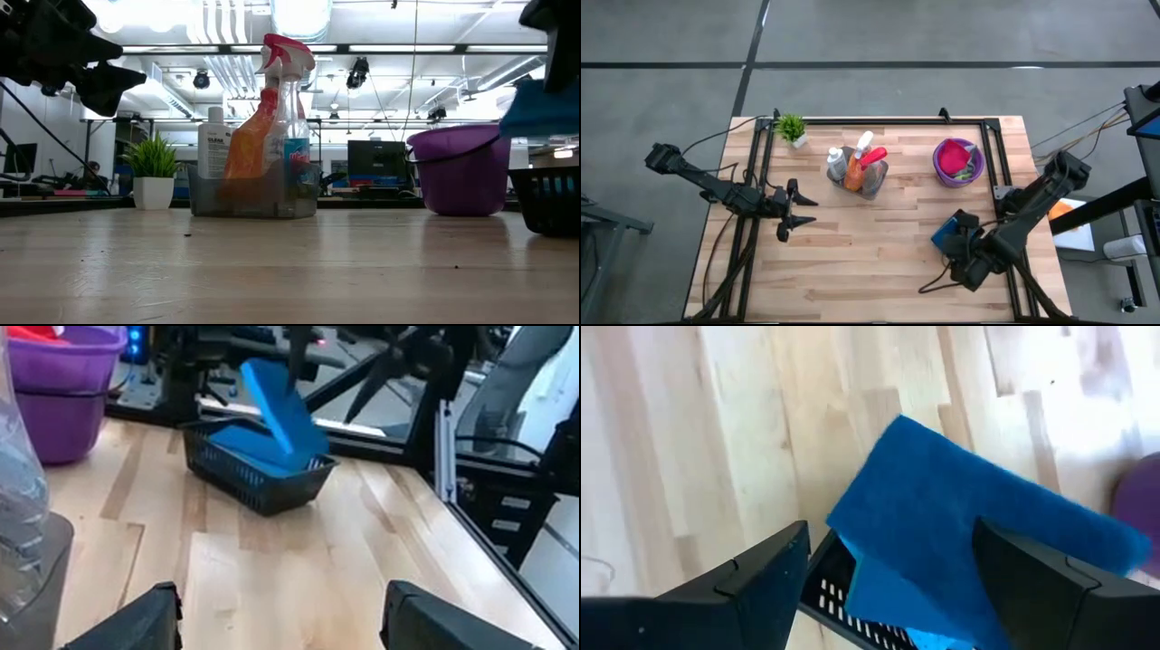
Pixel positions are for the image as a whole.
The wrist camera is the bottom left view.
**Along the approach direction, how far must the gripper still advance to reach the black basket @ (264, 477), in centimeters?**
roughly 39.1 centimeters

